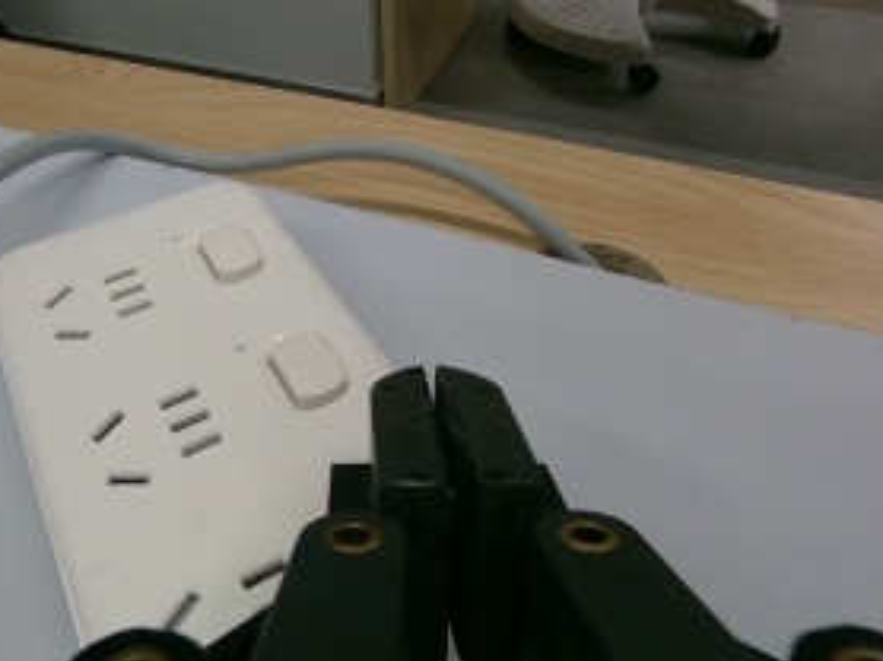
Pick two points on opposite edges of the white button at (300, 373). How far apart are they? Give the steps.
Actual span ≈ 1.2 cm
Edges: (283, 385), (333, 352)
Apparent span = √((333 - 283)² + (385 - 352)²) = 60 px
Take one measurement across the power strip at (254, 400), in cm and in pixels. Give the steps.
Actual span ≈ 7.0 cm
Edges: (33, 465), (387, 362)
Apparent span = √((387 - 33)² + (465 - 362)²) = 369 px
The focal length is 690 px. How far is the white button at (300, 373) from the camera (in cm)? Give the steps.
Depth = focal length · actual span / apparent span = 690 · 1.2 / 60 = 13.8 cm
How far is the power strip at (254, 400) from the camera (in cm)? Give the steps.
Depth = focal length · actual span / apparent span = 690 · 7.0 / 369 = 13.1 cm
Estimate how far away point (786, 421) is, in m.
0.16
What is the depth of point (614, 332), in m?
0.18
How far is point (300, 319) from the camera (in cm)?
14.8
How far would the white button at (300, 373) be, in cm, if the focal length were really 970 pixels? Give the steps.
Depth = focal length · actual span / apparent span = 970 · 1.2 / 60 = 19.4 cm
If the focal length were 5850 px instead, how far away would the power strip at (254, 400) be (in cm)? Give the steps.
Depth = focal length · actual span / apparent span = 5850 · 7.0 / 369 = 111.0 cm
